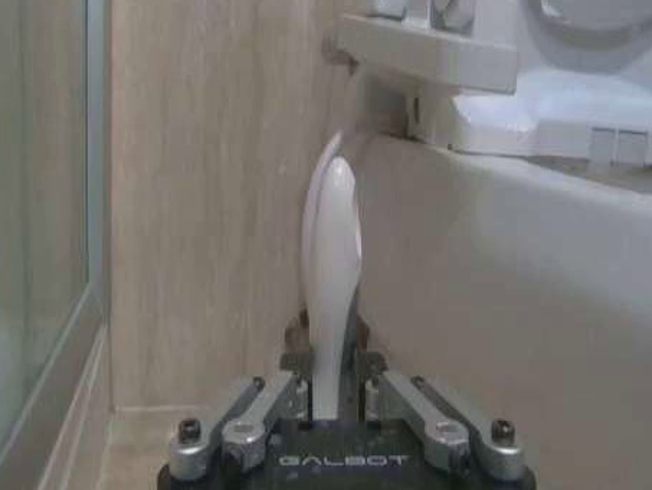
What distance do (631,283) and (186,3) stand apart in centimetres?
68.9

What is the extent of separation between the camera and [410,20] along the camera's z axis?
60.2cm

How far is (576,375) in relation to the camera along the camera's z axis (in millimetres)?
344

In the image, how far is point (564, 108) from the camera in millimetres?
535

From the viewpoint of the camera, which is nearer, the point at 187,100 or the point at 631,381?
the point at 631,381

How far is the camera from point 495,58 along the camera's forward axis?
1.092 feet

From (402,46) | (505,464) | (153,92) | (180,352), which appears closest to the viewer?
(505,464)

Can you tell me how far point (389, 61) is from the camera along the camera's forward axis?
43.1 cm

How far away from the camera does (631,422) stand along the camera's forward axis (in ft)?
1.048

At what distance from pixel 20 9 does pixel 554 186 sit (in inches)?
20.44

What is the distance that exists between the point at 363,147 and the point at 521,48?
8.10 inches

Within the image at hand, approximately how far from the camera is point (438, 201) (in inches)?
18.22

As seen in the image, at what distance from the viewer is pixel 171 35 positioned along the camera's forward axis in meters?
0.751

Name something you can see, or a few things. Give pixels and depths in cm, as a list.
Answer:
- toilet brush (331, 242): 18.9 cm

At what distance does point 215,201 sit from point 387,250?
15.22 inches

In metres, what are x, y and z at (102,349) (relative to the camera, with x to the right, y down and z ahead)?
(-0.365, 0.127, 0.759)

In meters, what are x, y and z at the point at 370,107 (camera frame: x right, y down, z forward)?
(0.057, -0.136, 0.611)

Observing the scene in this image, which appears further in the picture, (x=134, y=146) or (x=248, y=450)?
(x=134, y=146)
